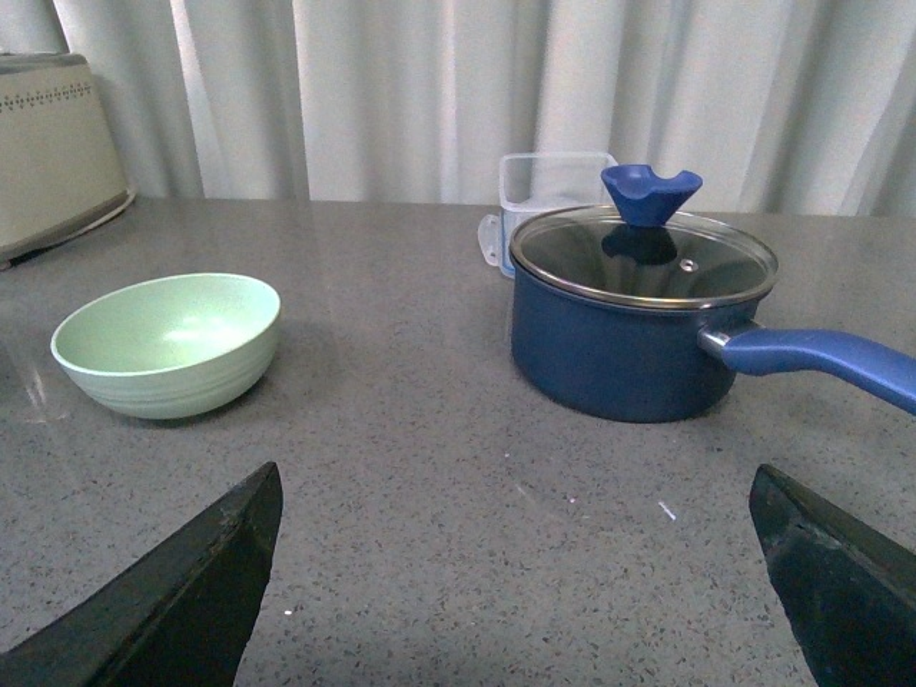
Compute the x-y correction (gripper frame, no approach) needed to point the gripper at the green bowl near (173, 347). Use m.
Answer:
0.218 to the left, then 0.136 down
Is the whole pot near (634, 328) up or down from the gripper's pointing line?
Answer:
down
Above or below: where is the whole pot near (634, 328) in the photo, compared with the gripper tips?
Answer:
above
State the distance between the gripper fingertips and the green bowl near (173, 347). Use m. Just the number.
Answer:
0.384
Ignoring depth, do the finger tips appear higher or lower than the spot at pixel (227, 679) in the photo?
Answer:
higher
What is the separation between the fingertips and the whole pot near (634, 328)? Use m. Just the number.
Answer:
0.243
